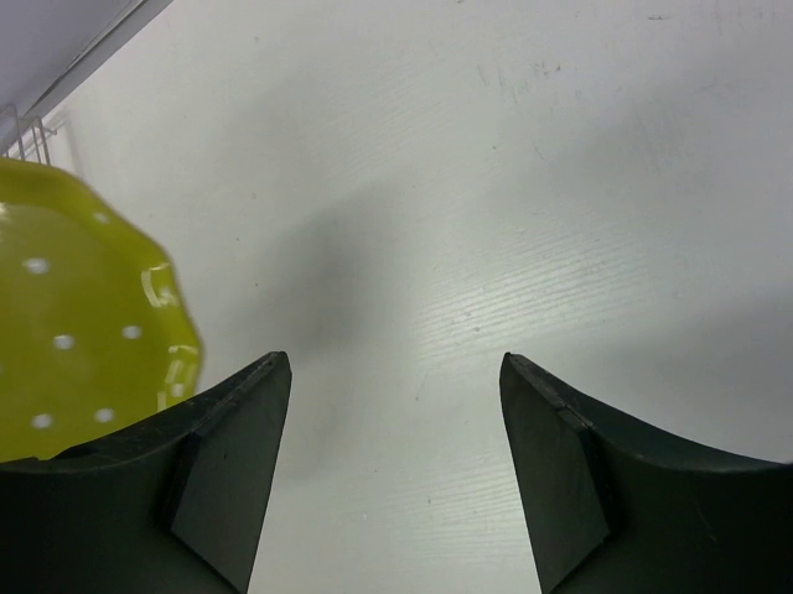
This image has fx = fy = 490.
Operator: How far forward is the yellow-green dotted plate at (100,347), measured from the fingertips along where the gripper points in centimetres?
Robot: 4.9 cm
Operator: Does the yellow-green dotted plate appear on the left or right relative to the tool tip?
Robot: left
